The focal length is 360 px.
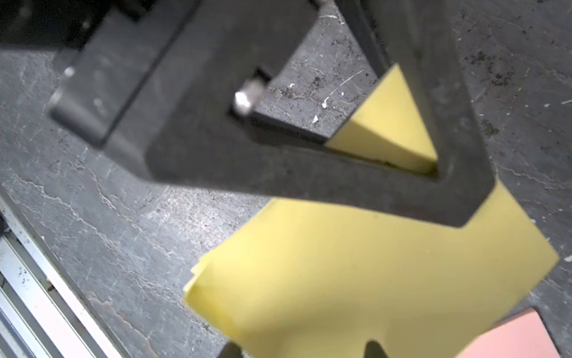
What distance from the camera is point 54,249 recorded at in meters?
0.316

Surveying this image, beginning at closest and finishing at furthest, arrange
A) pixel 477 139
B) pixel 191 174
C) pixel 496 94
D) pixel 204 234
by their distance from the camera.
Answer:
pixel 191 174 → pixel 477 139 → pixel 496 94 → pixel 204 234

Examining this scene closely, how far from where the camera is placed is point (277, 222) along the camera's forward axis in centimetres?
8.9

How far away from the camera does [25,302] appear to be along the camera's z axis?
0.322 meters

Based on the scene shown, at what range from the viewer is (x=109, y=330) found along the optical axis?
0.310 meters

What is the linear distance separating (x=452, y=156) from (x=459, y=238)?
26 mm

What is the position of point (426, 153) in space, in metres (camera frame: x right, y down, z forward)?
(0.033, -0.006, 0.082)

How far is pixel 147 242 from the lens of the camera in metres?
0.299

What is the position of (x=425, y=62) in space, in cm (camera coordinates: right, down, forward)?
(2.7, -2.1, 6.8)

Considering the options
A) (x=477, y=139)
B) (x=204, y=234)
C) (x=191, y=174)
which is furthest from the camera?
(x=204, y=234)

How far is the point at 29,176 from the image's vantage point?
319mm

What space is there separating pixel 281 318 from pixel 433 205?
4.6cm

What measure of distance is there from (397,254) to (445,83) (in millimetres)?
43

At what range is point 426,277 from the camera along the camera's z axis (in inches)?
3.82

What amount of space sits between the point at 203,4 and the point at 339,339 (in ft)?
0.275

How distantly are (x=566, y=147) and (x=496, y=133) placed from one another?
4.6 centimetres

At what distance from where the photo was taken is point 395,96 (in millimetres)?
78

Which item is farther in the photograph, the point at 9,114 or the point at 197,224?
the point at 9,114

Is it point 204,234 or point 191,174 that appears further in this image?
point 204,234

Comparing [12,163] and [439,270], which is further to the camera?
[12,163]

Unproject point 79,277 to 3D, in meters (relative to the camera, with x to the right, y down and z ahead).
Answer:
(-0.166, 0.073, 0.312)

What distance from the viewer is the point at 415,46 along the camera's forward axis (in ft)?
0.216

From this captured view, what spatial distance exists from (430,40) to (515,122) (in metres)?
0.217
